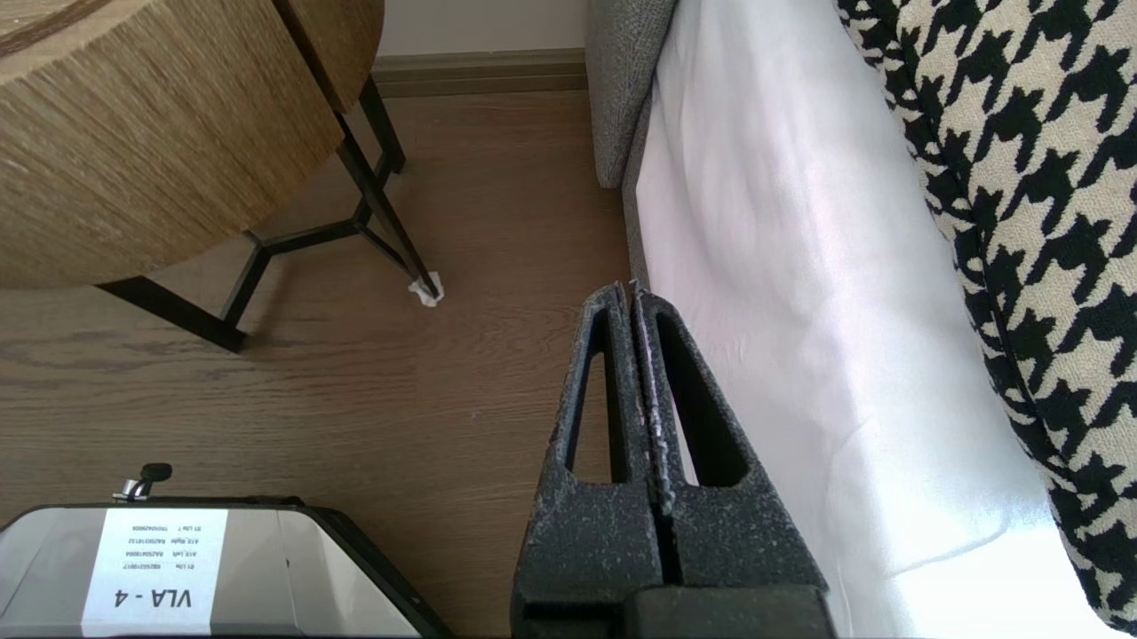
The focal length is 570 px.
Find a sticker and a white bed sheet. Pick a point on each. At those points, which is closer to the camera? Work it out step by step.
Sticker: pixel (152, 588), depth ~ 45.9 cm
White bed sheet: pixel (795, 247), depth ~ 23.7 cm
Comparison: 23.7 < 45.9
Closer: white bed sheet
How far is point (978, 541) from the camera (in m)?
0.189
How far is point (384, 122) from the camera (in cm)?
80.7
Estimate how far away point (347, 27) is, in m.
0.341
